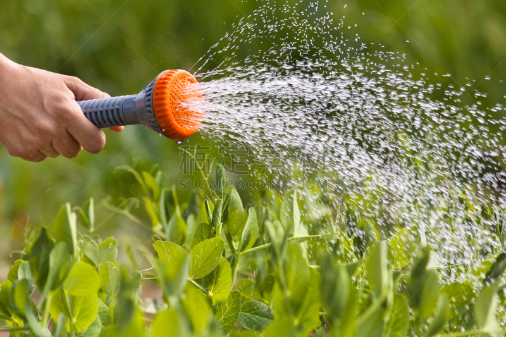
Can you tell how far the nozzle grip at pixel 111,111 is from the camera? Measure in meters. Approximately 0.571 m.
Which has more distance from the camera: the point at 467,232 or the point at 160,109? The point at 160,109.
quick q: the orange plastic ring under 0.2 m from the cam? No.
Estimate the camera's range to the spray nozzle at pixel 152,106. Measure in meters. Approximately 0.527 m.
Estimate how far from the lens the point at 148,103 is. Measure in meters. Approximately 0.532 m.
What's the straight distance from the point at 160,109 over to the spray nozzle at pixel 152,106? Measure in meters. Approximately 0.010 m.
